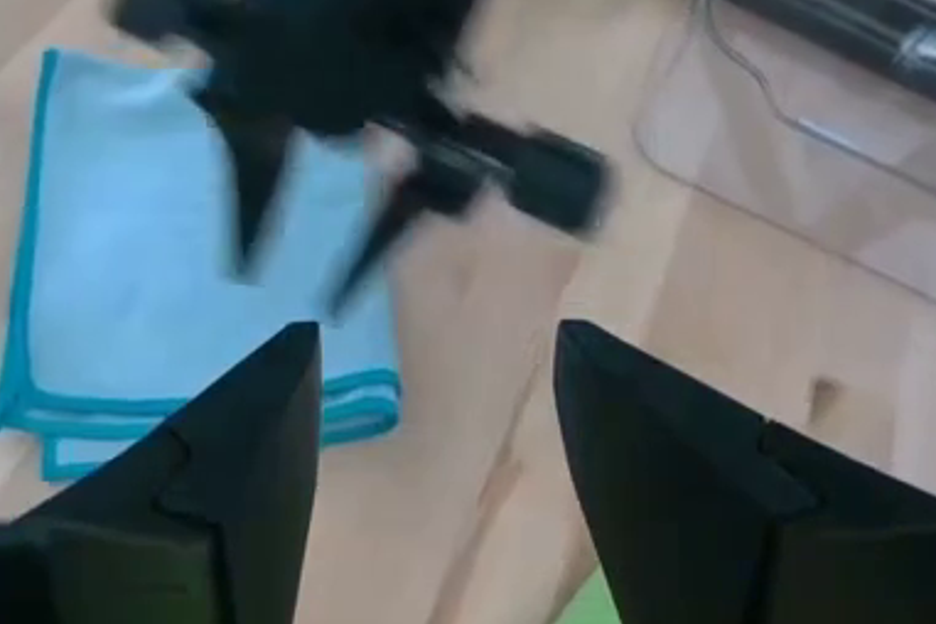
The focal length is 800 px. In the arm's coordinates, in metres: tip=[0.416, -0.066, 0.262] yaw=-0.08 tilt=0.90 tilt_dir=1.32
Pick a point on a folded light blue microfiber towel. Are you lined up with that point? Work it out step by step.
Folded light blue microfiber towel: at (180, 254)
Going straight down, the gripper lands at: (267, 584)
Error right in the image ≈ -0.052 m
Error up in the image ≈ 0.152 m
Image right, in the arm's axes = (cos(yaw), sin(yaw)) = (cos(-0.08), sin(-0.08)) = (0.997, -0.080)
Image up, in the arm's axes = (-sin(yaw), cos(yaw)) = (0.080, 0.997)
Move = error right × image right + error up × image up = -0.052 × (0.997, -0.080) + 0.152 × (0.080, 0.997) = (-0.040, 0.156) m
New position = tip + move = (0.416, -0.066) + (-0.040, 0.156) = (0.376, 0.090) m
Length of the move = √((-0.040)² + 0.156²) = 0.161 m
Lined up (within 0.02 m)? 0.161 ≥ 0.02, so no
